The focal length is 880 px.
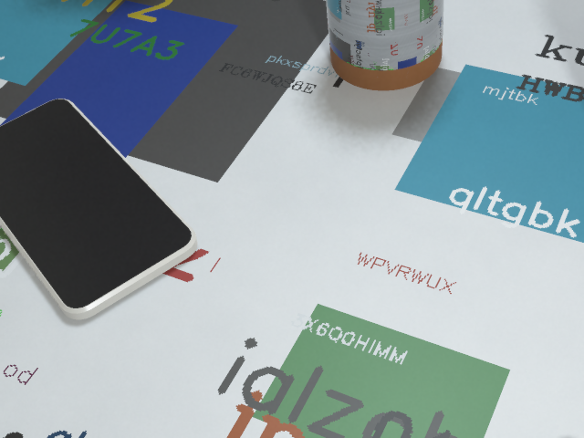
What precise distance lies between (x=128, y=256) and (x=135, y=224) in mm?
22

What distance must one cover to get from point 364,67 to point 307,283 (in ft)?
0.485

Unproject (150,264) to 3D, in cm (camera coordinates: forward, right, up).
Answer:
(43.4, -7.0, -2.2)

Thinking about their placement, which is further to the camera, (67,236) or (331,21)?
(331,21)

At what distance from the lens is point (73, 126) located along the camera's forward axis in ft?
1.676

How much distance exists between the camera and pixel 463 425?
1.210 ft

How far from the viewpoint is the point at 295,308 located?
1.371ft

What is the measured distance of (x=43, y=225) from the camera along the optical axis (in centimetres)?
45.9

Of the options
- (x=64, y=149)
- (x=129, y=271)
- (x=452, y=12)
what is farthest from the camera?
(x=452, y=12)

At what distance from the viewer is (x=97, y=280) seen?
0.431 meters

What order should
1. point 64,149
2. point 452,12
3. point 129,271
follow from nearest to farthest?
point 129,271, point 64,149, point 452,12

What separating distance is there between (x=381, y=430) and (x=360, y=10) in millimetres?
230

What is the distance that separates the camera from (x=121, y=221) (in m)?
0.456

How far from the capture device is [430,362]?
0.391m

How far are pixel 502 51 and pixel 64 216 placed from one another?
0.274m

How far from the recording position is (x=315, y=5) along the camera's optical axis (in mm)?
583

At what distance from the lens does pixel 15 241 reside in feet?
1.491

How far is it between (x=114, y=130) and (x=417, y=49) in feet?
0.596

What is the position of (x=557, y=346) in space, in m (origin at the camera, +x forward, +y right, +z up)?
(0.390, 0.117, -0.056)

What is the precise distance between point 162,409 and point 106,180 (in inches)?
5.69

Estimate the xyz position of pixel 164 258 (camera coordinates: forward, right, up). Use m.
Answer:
(0.436, -0.063, -0.020)

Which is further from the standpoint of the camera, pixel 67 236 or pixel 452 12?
pixel 452 12
